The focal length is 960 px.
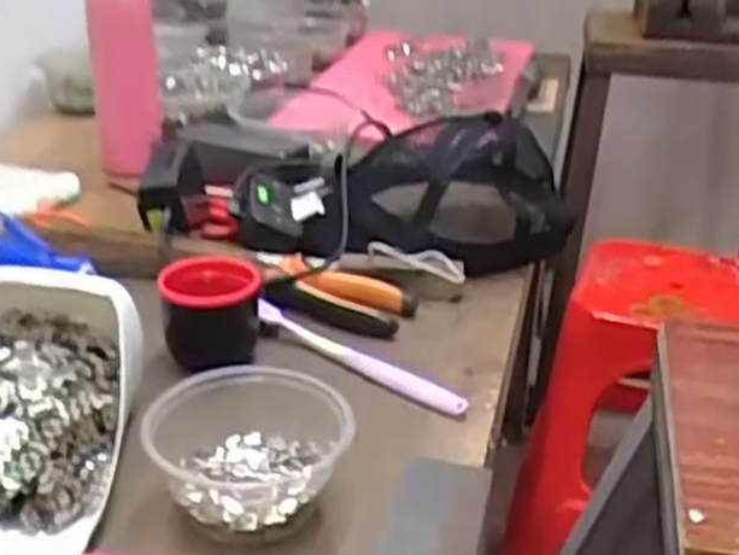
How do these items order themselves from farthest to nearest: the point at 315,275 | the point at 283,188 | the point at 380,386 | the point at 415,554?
1. the point at 283,188
2. the point at 315,275
3. the point at 380,386
4. the point at 415,554

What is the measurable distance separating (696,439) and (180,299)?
1.166 ft

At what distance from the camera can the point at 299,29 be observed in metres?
1.448

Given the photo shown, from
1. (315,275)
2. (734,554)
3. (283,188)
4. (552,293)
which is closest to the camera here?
(734,554)

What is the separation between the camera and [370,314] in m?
0.696

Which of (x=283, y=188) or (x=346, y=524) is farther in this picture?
(x=283, y=188)

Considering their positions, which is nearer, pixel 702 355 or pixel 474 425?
pixel 474 425

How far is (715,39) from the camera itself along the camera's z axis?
1651 millimetres

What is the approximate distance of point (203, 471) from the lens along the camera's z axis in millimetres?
525

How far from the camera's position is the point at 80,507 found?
48.4 centimetres

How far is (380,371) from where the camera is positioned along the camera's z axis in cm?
63.3

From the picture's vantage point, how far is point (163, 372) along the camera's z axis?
0.639 metres

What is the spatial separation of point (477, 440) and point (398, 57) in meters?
1.032

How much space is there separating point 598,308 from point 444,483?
0.862m

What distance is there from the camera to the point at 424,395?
0.612m

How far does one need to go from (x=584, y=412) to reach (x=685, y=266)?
0.299 metres

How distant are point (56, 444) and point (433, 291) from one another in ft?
1.044

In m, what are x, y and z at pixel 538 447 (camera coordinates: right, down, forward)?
(0.249, 0.250, 1.404)

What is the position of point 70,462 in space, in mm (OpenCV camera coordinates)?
(-155, 96, 500)

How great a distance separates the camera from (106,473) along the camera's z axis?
507 mm

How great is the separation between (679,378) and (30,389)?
0.471 metres

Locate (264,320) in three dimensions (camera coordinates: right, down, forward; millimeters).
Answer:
(-75, 30, 682)

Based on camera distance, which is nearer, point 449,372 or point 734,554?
point 734,554
